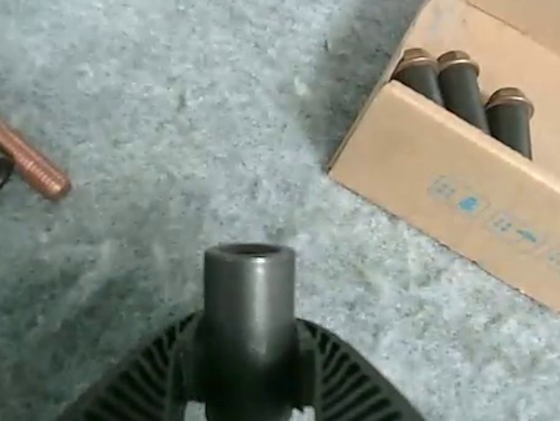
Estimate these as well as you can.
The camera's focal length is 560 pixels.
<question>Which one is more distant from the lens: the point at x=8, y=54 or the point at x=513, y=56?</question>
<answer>The point at x=513, y=56</answer>
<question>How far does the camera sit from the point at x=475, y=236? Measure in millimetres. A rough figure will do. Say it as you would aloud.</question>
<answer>One hundred ninety-nine millimetres</answer>
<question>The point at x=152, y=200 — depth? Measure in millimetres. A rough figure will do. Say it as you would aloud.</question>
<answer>One hundred eighty-seven millimetres</answer>
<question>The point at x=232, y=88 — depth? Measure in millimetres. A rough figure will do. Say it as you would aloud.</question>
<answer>Two hundred twenty-one millimetres</answer>
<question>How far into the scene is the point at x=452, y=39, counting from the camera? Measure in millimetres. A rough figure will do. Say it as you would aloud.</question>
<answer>Two hundred seventy-two millimetres</answer>
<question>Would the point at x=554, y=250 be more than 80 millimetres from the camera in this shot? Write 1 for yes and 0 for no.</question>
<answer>1</answer>
